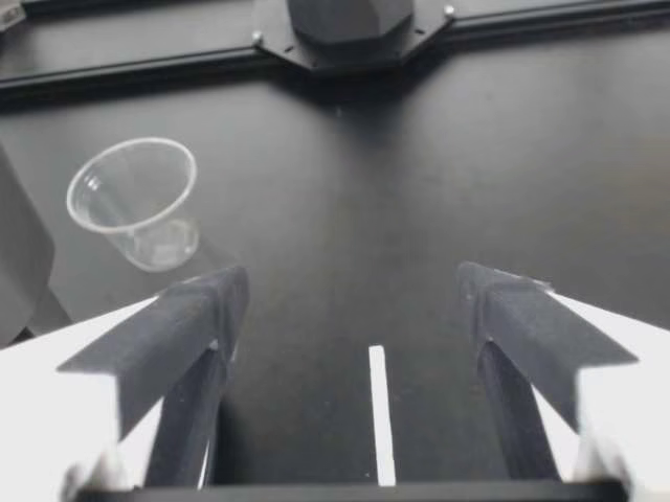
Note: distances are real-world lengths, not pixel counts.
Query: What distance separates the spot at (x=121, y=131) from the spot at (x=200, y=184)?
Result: About 11.7 centimetres.
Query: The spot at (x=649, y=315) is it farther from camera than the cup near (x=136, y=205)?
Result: Nope.
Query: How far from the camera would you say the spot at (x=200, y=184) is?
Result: About 56.5 centimetres.
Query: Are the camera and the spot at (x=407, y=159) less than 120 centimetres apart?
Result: Yep.
